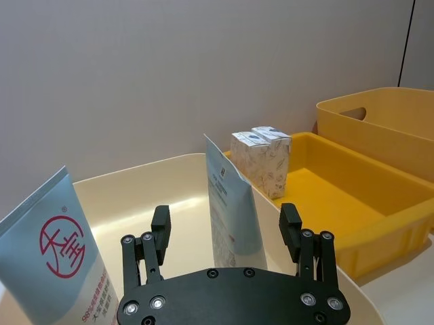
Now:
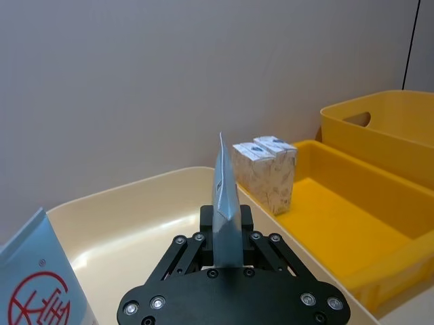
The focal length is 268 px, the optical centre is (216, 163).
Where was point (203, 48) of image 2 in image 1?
[206, 42]
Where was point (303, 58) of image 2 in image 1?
[300, 54]
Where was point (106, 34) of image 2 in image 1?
[118, 28]
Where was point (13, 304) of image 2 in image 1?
[43, 234]
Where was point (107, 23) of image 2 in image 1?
[120, 18]
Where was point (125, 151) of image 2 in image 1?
[132, 136]
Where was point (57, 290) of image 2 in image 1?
[75, 233]
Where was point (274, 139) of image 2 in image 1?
[270, 129]
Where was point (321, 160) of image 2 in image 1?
[316, 150]
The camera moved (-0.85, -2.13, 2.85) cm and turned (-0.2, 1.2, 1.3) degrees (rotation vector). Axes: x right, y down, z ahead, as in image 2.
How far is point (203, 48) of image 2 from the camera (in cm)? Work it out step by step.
In image 1: (206, 42)
Lens distortion: small
Without the rotation = (206, 42) rotated by (0.2, -1.2, -1.3) degrees = (198, 41)
Disparity in y = 41 − 48 = -7 px, too small to triangulate
Depth ≈ 33.7 cm
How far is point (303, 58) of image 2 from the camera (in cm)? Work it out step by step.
In image 1: (300, 54)
Lens distortion: small
Without the rotation = (300, 54) rotated by (0.2, -1.2, -1.3) degrees = (292, 52)
Disparity in x = 292 − 303 = -11 px
Pixels from centre = 292 − 216 = 76 px
Depth = (focal length × move right − pixels from centre × move ahead) / disparity = (268 × (-0.85) − 76 × 2.85) / (-11) = (-227.8 − 216.6) / (-11) = -444.4 / (-11) = 40.4 cm
